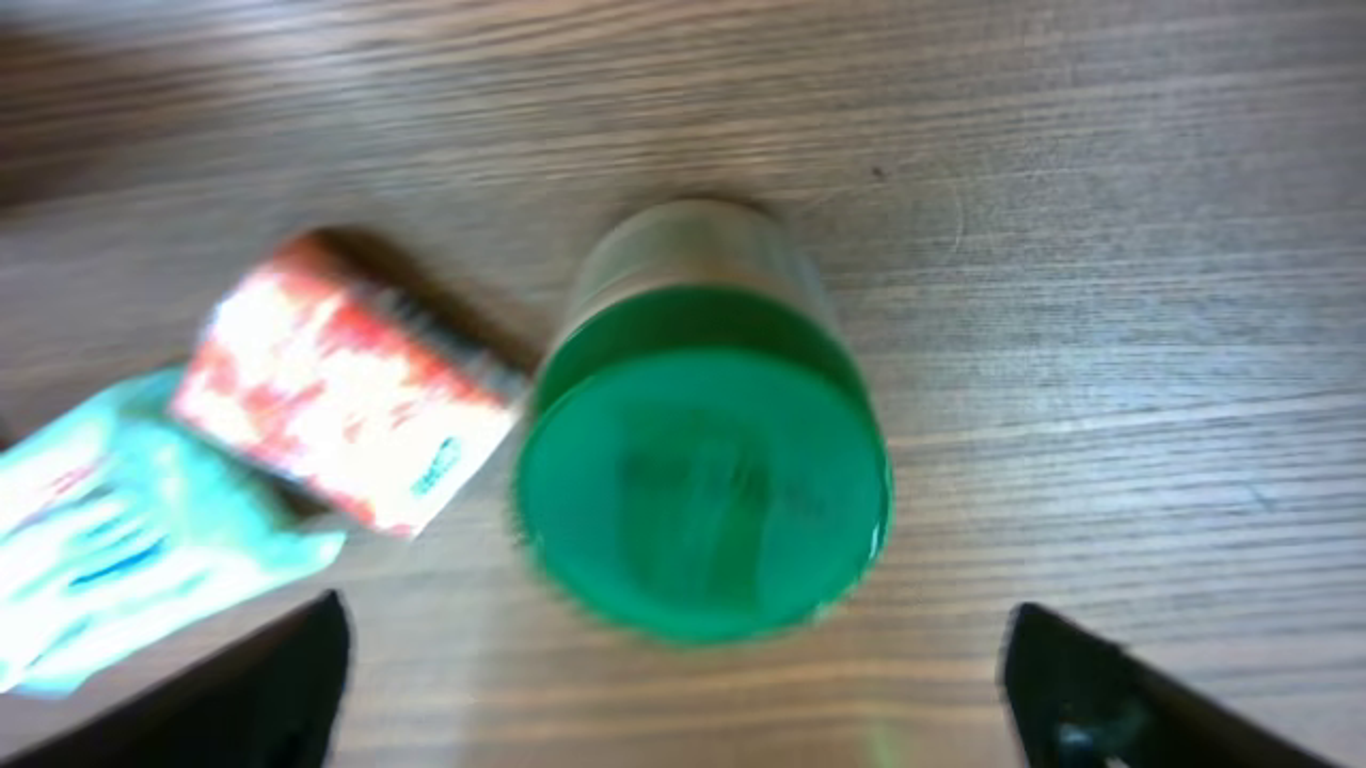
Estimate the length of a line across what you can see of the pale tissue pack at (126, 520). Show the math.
Real span ≈ 7.4 cm
Endpoints: (73, 410), (180, 629)
Apparent span = √((180 − 73)² + (629 − 410)²) = 244 px
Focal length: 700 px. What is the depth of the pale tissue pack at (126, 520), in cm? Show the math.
Depth = focal length × real span ÷ apparent span = 700 × 7.4 ÷ 244 = 21.2 cm
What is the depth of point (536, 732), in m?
0.285
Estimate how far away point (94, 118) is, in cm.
16.6
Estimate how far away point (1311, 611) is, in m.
0.241
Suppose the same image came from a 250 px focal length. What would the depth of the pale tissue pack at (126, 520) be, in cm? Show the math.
Depth = focal length × real span ÷ apparent span = 250 × 7.4 ÷ 244 = 7.6 cm
